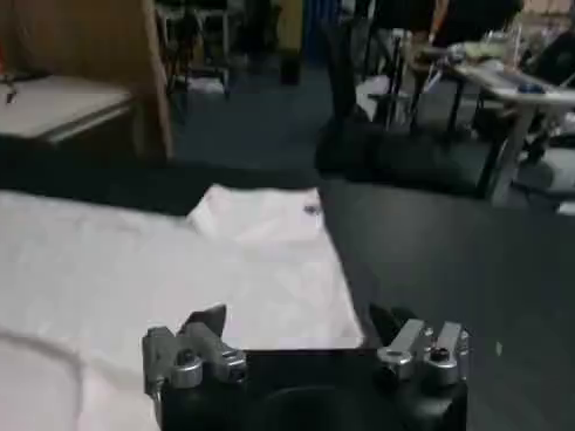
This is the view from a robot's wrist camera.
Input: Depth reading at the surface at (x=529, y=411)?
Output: The z-distance from the camera to the surface at (x=529, y=411) is 314 millimetres.
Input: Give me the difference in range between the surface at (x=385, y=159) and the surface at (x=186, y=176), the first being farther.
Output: The surface at (x=385, y=159) is farther from the camera than the surface at (x=186, y=176) by 962 millimetres.
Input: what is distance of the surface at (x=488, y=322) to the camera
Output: The depth of the surface at (x=488, y=322) is 402 millimetres.
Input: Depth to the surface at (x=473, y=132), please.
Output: The scene depth at the surface at (x=473, y=132) is 3627 millimetres.
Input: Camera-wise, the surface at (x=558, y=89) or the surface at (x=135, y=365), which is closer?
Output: Out of the surface at (x=558, y=89) and the surface at (x=135, y=365), closest to the camera is the surface at (x=135, y=365).
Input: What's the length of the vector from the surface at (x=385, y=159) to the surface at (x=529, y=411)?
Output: The vector from the surface at (x=385, y=159) to the surface at (x=529, y=411) has a length of 1408 millimetres.
